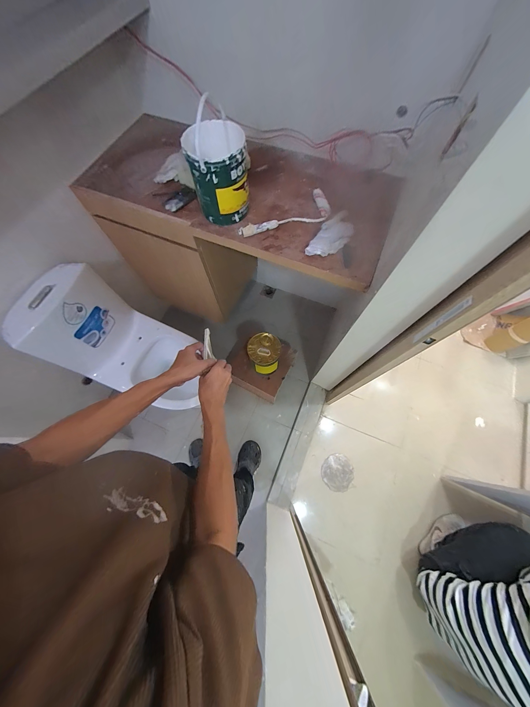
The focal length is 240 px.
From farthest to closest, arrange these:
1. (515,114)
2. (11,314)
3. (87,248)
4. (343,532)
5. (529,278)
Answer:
1. (343,532)
2. (87,248)
3. (11,314)
4. (529,278)
5. (515,114)

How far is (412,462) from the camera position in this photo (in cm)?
124.7

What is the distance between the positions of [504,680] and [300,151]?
1.83 metres

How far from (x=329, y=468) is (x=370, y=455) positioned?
0.760 feet

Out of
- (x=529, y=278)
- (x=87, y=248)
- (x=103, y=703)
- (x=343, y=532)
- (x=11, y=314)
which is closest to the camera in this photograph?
(x=103, y=703)

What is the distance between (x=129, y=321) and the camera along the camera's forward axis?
1084mm

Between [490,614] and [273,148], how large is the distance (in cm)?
176.4

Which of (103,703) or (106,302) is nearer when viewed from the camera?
(103,703)

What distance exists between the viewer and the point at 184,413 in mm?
1377

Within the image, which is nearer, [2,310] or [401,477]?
[2,310]

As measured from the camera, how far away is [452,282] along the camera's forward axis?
0.47 meters

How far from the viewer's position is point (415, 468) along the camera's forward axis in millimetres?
1239

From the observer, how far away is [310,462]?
132.3 cm

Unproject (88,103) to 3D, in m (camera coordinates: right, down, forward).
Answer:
(-0.563, -0.796, 0.752)

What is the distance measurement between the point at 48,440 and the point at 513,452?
1927mm

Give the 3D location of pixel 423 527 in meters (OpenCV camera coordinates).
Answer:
(0.790, 0.867, 1.177)

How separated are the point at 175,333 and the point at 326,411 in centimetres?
95.4

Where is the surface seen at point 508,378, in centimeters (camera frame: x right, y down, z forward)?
(144.8, 15.0, 140.3)

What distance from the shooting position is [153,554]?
0.26 meters

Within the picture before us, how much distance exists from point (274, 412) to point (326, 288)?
3.037 feet

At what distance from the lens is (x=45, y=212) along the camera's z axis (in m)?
0.85

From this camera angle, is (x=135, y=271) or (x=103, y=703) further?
(x=135, y=271)

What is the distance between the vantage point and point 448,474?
122.4 cm
